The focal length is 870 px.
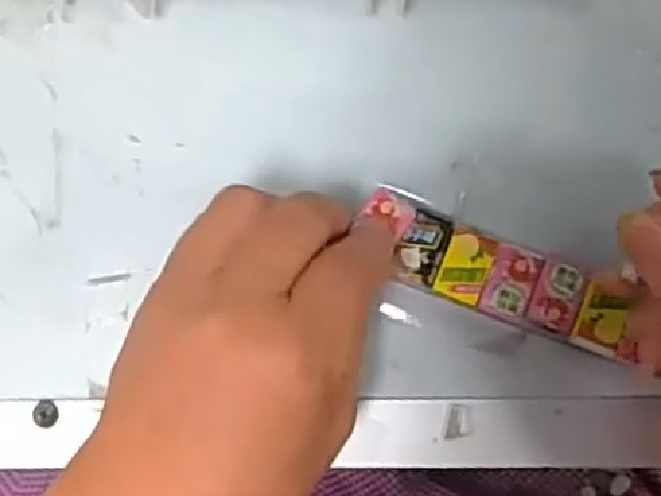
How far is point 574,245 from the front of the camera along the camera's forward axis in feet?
1.03

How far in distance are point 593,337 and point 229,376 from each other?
138mm

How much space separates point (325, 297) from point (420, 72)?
11.4cm

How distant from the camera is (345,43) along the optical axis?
33.0cm

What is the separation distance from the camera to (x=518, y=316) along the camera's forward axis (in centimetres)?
30.8

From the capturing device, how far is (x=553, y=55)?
322 millimetres

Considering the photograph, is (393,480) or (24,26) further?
(393,480)

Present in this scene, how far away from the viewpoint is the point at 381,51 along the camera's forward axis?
0.33m

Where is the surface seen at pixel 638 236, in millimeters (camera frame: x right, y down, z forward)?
(93, -3, 262)

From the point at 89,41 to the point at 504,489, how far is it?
0.27 m

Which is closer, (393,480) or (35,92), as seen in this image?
(35,92)

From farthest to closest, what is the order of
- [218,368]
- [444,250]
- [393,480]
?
[393,480] > [444,250] > [218,368]

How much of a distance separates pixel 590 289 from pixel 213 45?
16.6 centimetres

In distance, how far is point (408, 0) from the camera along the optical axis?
32.8cm

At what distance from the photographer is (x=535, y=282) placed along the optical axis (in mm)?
308

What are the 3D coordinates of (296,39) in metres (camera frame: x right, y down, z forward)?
(-0.013, -0.079, 0.332)

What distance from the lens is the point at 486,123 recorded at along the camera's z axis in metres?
0.32

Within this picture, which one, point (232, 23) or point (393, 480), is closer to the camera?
point (232, 23)

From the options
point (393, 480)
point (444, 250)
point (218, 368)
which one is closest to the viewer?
point (218, 368)

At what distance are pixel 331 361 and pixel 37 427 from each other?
0.14 m

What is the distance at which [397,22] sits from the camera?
0.33 m

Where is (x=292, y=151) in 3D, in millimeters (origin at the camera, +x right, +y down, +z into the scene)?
(-14, -36, 330)

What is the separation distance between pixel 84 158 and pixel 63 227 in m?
0.03
